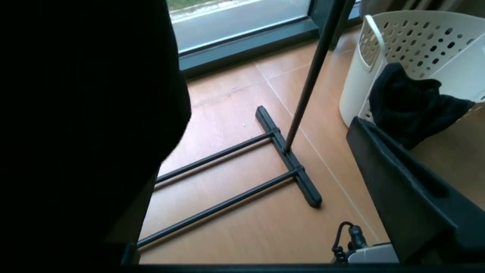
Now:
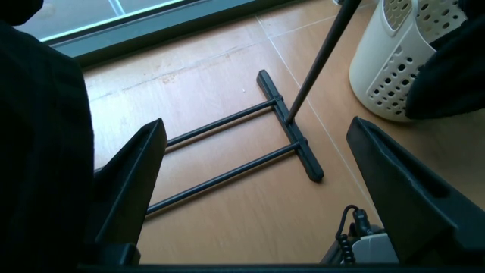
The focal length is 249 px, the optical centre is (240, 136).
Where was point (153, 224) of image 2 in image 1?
[157, 253]
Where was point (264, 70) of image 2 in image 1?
[261, 106]
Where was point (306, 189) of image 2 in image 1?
[306, 215]
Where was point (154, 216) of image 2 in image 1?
[158, 244]
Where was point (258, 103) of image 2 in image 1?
[257, 135]
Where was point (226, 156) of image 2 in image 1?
[229, 185]
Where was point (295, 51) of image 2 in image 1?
[290, 89]
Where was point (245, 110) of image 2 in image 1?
[245, 142]
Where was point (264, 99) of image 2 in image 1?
[263, 132]
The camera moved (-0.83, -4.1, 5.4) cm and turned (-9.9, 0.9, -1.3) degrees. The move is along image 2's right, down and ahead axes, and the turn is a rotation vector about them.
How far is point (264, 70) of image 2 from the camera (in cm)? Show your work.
In image 1: (261, 106)
Lens distortion: small
Without the rotation = (261, 106) rotated by (9.9, -0.9, 1.3) degrees = (259, 62)
Parallax in y = 62 − 70 = -8 px, too small to triangulate
Depth by eye ≈ 75.8 cm
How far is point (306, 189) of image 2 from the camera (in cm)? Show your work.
In image 1: (306, 215)
Lens distortion: small
Without the rotation = (306, 215) rotated by (9.9, -0.9, 1.3) degrees = (298, 171)
Parallax in y = 171 − 189 = -18 px
Pixels from centre = 171 − 136 = 35 px
Depth = (focal length × move down − pixels from centre × move ahead) / parallax = (249 × (-4.1) − 35 × 5.4) / (-18) = (-1020.9 − 189) / (-18) = -1209.9 / (-18) = 67.2 cm
